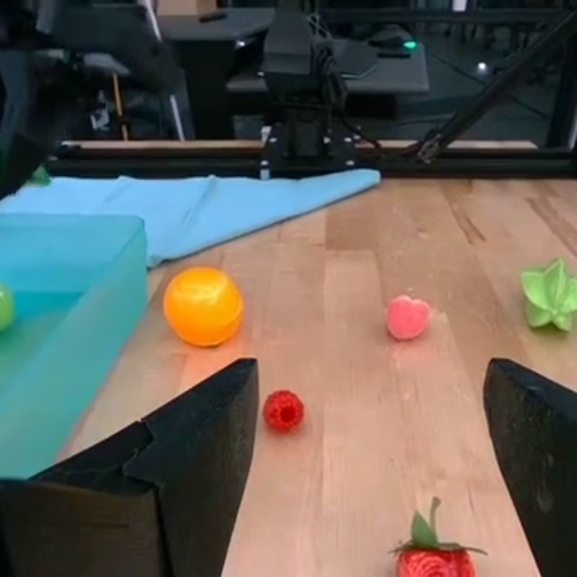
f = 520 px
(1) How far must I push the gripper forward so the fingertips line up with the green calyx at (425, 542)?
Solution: 7.2 cm.
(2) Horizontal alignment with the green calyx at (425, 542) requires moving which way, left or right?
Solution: Right.
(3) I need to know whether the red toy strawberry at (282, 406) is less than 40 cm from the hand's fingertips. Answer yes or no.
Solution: Yes.
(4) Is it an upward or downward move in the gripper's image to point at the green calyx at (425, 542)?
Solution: Down.
